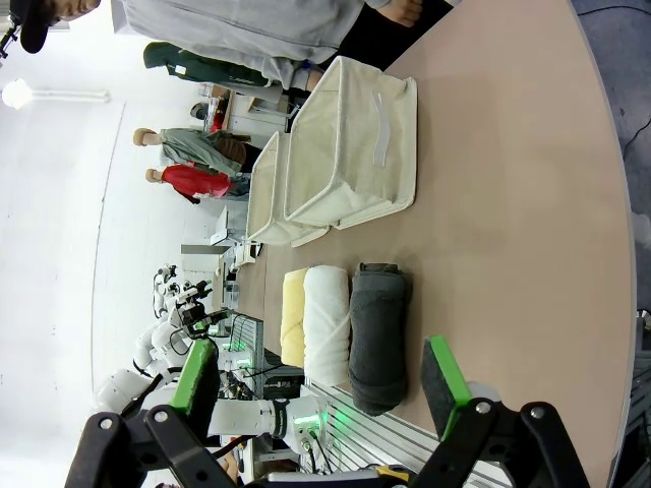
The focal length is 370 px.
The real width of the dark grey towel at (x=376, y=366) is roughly 2.8 in.
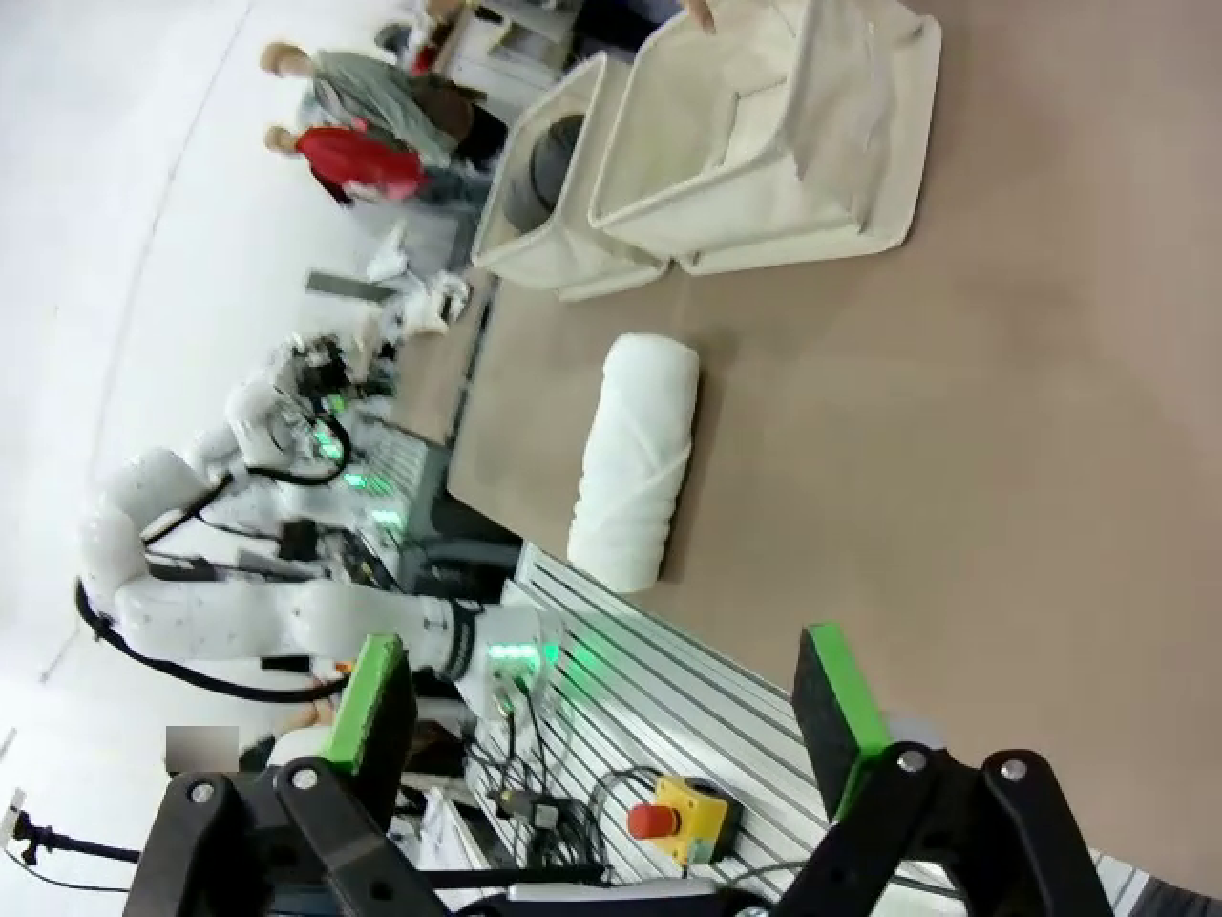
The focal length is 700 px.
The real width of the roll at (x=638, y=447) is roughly 3.5 in.
